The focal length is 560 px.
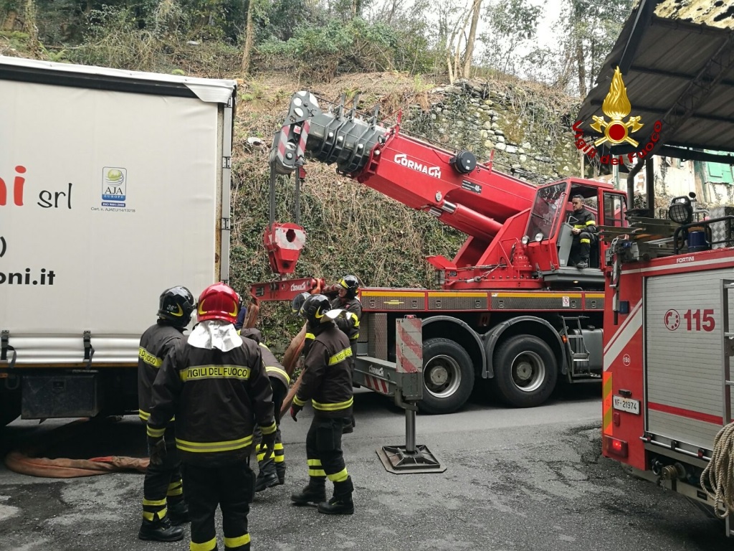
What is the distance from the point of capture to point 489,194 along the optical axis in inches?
345

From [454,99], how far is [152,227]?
41.8ft

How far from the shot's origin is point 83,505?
171 inches

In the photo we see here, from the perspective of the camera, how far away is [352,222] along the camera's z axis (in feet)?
42.0

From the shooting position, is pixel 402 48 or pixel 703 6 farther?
pixel 402 48

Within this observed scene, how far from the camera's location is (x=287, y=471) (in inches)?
207

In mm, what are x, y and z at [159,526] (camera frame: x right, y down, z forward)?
(-1414, 1707, 3844)

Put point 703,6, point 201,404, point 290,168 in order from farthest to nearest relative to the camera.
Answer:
point 290,168 → point 703,6 → point 201,404

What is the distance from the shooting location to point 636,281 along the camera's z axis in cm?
406

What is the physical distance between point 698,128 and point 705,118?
0.16 meters

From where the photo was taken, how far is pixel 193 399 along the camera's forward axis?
3000 millimetres

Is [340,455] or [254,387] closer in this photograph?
[254,387]

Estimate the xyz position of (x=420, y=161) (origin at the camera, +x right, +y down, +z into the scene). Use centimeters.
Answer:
(79, -167, 831)

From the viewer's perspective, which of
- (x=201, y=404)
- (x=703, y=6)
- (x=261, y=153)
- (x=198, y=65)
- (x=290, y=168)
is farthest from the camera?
(x=198, y=65)

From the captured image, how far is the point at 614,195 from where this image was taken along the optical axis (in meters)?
8.62

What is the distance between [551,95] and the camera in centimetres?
1809

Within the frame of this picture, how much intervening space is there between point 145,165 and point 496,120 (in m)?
13.3

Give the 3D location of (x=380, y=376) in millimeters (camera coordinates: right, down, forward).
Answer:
(140, 1061, 5941)

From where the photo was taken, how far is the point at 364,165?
26.1 ft

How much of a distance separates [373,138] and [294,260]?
7.58ft

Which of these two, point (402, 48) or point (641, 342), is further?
point (402, 48)

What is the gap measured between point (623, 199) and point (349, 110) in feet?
14.5

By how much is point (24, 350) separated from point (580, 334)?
722 cm
